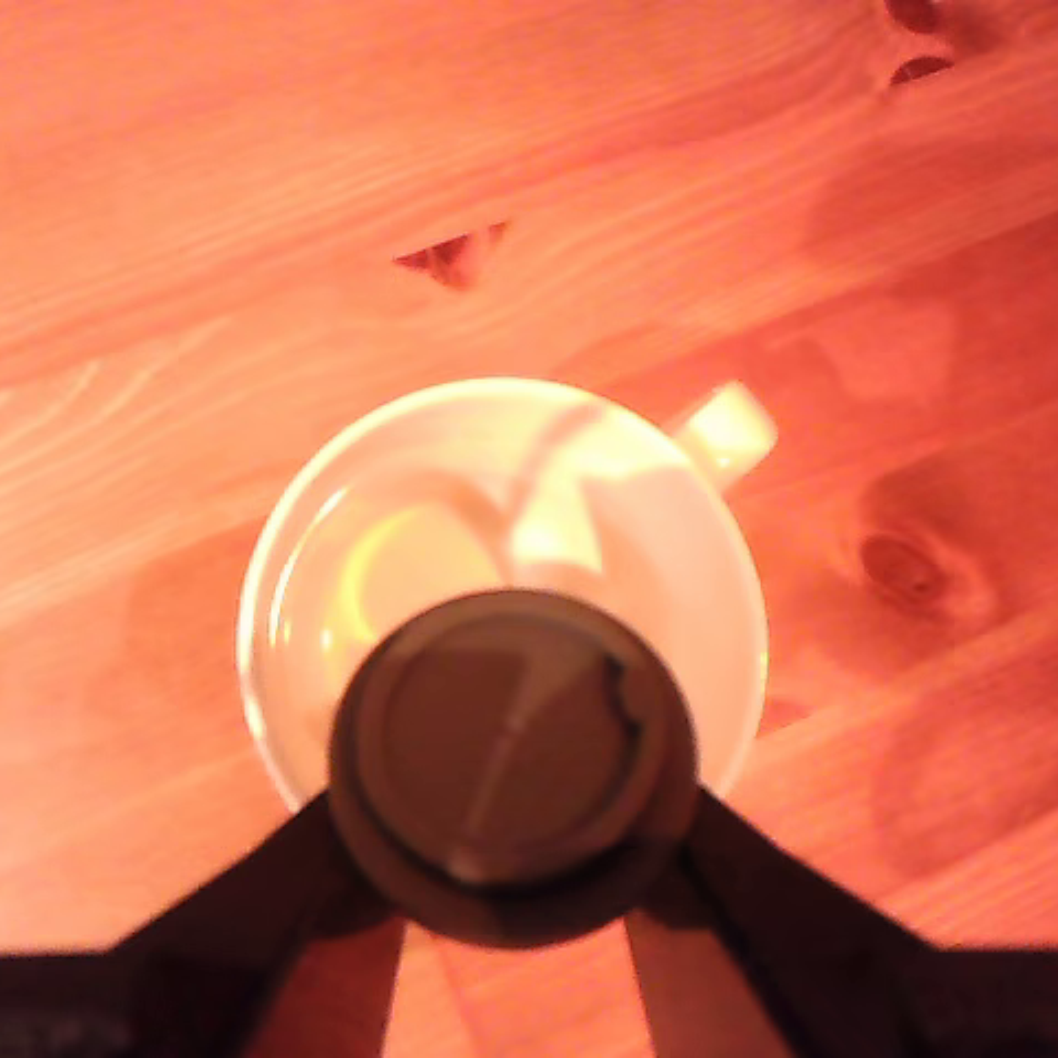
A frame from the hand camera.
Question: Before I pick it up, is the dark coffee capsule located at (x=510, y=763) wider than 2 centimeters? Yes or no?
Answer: yes

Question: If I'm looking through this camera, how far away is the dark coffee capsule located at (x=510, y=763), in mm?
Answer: 94 millimeters

